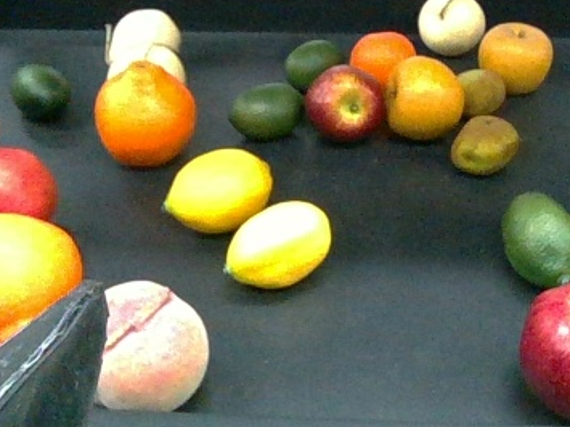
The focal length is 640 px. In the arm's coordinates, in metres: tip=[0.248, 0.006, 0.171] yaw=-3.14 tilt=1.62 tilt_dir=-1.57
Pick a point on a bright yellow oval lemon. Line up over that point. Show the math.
Bright yellow oval lemon: at (219, 190)
Going straight down, the gripper lands: below the picture
Offset right in the picture: about -0.101 m
Offset up in the picture: about 0.377 m
Picture right, in the arm's axes = (cos(yaw), sin(yaw)) = (cos(-3.14), sin(-3.14)) = (-1.000, -0.002)
Picture up, in the arm's axes = (-sin(yaw), cos(yaw)) = (0.002, -1.000)
Move = offset right * picture right + offset up * picture up = -0.101 * (-1.000, -0.002) + 0.377 * (0.002, -1.000) = (0.102, -0.377) m
Goal = tip + move = (0.248, 0.006) + (0.102, -0.377) = (0.350, -0.371) m
Distance to move = sqrt(0.102^2 + (-0.377)^2) = 0.391 m
Already lined up (within 0.02 m)? 0.391 >= 0.02, so no
